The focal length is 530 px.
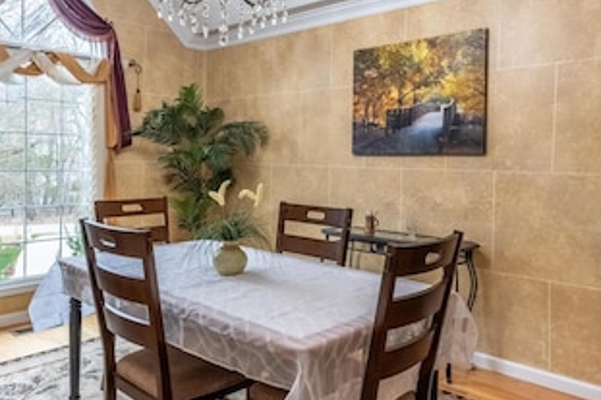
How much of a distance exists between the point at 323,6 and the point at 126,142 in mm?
1969

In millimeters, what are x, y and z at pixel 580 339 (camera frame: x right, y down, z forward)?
(1531, 759, 3151)

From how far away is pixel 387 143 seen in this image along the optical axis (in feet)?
12.5

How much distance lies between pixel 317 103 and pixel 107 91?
5.76 feet

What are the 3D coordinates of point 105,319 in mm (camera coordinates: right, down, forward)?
(-765, 461, 2018)

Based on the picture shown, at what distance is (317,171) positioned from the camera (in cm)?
427

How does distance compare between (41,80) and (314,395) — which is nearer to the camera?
(314,395)

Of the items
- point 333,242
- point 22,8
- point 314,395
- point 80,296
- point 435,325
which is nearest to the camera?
point 314,395

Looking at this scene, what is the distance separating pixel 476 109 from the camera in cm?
340

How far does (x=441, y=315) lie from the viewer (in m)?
1.92

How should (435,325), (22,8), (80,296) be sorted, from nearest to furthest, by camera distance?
(435,325)
(80,296)
(22,8)

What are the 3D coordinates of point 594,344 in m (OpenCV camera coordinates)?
(1.58, 0.78, 3.11)

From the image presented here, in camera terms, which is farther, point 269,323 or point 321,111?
point 321,111

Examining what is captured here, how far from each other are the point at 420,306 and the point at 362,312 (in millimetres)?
228

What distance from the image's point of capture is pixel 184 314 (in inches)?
73.8

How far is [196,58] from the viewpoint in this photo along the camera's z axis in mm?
5015

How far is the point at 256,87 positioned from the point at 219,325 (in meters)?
3.22

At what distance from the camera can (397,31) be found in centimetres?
375

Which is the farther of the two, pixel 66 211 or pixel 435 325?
pixel 66 211

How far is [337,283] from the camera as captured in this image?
2.23 metres

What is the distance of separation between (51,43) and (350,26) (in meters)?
2.34

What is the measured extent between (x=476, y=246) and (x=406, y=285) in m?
1.38

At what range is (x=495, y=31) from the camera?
332cm
